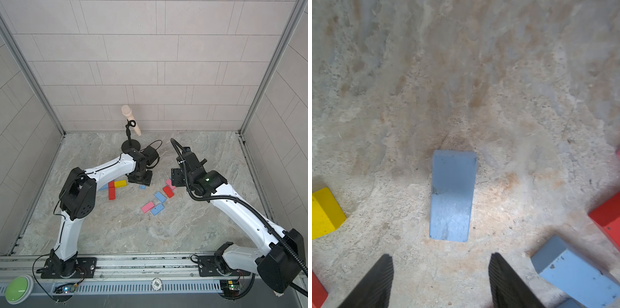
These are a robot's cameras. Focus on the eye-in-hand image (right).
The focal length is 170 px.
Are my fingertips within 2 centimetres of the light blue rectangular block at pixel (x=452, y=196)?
no
